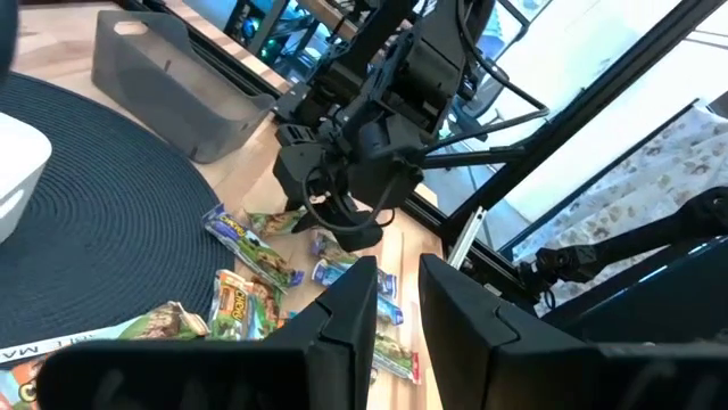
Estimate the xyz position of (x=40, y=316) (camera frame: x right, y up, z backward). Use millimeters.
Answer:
(-232, -76, -259)

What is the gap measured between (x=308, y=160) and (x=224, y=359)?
37.1 centimetres

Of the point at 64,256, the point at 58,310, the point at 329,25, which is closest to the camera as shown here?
the point at 58,310

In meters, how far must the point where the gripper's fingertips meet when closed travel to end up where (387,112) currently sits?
0.26

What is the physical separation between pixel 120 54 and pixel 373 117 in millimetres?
313

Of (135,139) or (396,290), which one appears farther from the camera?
(396,290)

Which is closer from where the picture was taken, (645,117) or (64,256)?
(64,256)

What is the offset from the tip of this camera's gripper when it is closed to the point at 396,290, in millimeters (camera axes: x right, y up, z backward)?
(35, -104, -441)

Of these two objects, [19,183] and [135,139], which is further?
[135,139]

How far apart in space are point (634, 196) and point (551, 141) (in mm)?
2314

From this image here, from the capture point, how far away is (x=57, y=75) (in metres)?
0.42

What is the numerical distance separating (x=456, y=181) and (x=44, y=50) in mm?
3219

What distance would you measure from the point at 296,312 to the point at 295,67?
108.56 inches

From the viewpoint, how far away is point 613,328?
208.2 cm

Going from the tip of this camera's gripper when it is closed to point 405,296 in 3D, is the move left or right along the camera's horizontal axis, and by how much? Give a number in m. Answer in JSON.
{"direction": "right", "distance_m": 0.049}

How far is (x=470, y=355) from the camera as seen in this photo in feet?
0.22

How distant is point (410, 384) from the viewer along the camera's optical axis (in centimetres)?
44.2

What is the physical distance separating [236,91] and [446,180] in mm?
2851

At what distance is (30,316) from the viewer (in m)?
0.26

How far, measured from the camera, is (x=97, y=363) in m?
0.04

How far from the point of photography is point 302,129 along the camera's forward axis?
483 mm

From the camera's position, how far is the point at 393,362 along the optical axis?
429 mm

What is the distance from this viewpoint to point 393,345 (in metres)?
0.44

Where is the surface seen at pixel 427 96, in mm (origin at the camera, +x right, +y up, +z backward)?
(59, 108, -355)

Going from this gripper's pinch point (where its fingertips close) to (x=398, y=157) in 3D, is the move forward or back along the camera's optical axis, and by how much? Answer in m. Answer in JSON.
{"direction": "forward", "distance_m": 0.214}

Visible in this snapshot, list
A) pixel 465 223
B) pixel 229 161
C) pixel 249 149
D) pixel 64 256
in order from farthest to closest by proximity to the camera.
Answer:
pixel 465 223 → pixel 249 149 → pixel 229 161 → pixel 64 256

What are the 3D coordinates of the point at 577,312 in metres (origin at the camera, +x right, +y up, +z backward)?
(1.315, -0.648, -2.280)
